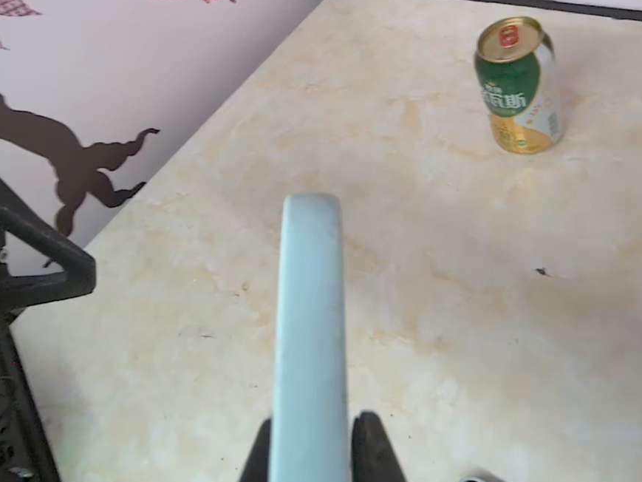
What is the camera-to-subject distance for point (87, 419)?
55.3cm

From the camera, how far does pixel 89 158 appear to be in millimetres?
742

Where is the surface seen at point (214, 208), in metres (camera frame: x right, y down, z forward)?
(-0.138, -0.044, 0.641)

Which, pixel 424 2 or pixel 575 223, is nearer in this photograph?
pixel 575 223

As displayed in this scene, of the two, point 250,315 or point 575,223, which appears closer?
point 575,223

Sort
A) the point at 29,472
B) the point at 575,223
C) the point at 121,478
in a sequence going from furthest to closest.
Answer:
the point at 29,472 > the point at 121,478 > the point at 575,223

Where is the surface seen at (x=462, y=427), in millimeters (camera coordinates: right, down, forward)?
(103, 124, 390)

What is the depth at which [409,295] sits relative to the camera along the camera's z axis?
1.511ft

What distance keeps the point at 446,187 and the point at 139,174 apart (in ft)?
1.718

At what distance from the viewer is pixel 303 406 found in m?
0.074

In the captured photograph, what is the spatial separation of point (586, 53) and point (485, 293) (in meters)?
0.281

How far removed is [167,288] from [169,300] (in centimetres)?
1.9

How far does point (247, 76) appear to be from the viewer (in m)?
0.853

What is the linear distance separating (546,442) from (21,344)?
61.9 cm

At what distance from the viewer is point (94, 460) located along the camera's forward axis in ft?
1.706

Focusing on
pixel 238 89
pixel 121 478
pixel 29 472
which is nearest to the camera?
pixel 121 478

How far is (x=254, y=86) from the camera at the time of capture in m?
0.754

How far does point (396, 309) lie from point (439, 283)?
0.144ft

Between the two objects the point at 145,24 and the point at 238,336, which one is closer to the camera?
the point at 238,336

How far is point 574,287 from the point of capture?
1.313ft

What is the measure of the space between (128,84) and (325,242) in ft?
2.443

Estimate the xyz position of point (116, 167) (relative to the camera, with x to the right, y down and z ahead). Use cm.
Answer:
(-32.3, -11.3, 77.5)

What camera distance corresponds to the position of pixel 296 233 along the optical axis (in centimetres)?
8.7
